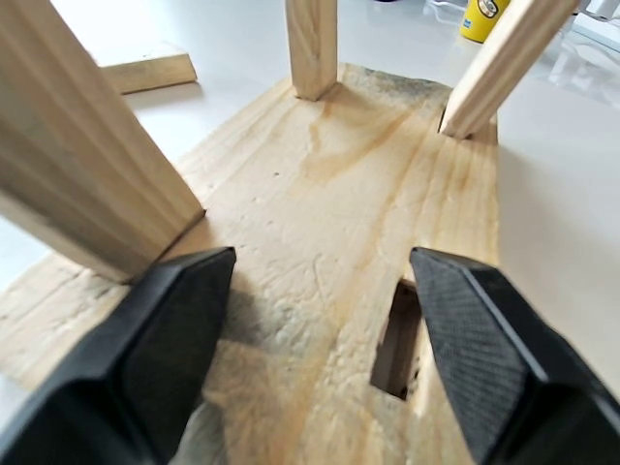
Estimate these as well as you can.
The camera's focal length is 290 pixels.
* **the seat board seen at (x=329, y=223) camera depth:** 117 mm.
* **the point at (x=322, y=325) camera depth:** 90 mm.
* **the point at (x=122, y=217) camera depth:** 86 mm.
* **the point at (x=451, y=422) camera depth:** 76 mm.
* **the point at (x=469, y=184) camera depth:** 138 mm.
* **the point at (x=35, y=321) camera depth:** 84 mm.
